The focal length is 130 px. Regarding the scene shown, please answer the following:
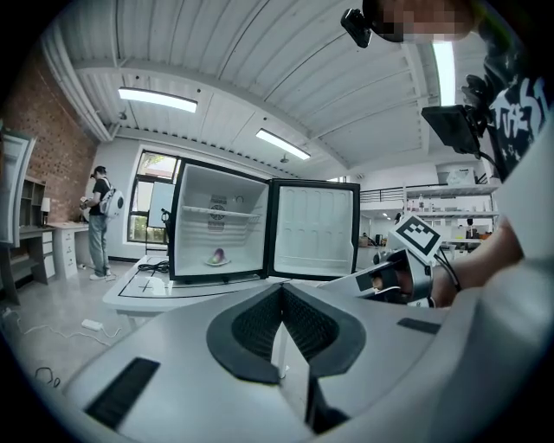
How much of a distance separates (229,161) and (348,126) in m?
2.90

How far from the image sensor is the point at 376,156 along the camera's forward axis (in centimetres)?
251.4

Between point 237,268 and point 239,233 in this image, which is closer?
point 237,268

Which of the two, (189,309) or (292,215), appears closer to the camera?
(189,309)

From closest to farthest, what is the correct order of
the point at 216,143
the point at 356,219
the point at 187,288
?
the point at 187,288 < the point at 356,219 < the point at 216,143

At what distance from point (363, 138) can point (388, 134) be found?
48.3 centimetres

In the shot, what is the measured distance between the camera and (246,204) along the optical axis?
0.77 metres

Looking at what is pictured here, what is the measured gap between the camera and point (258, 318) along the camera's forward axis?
0.247 ft

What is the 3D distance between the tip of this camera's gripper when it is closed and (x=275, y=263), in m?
0.46

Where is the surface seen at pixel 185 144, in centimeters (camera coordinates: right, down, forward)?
(-222.9, -183.0, 249.5)

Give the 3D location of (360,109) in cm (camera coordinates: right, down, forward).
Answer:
(125.4, -170.7, 143.5)

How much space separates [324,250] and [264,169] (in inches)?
142.54

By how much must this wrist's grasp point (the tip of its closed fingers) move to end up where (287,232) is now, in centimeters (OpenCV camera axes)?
(3.4, -0.2, 47.1)

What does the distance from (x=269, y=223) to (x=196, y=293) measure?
41.5 cm

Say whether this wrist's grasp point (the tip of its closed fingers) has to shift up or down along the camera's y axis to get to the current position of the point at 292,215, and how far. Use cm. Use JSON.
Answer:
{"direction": "up", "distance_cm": 8.0}

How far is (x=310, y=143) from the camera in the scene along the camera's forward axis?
7.809 ft

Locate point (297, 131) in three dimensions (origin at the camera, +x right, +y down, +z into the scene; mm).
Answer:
(328, -1547, 2004)

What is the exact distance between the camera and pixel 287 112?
1.78 metres

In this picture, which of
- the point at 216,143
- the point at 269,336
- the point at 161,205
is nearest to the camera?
the point at 269,336

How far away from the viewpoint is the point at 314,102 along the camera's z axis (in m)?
1.51

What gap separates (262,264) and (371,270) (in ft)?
1.76

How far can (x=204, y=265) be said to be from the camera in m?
0.52

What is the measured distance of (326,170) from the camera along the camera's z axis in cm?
357.3

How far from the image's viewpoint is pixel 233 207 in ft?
2.41

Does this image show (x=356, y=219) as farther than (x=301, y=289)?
Yes

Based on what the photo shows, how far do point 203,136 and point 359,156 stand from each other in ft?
12.12

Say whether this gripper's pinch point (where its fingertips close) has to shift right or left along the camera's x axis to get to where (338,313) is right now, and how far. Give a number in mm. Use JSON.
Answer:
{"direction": "right", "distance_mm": 25}
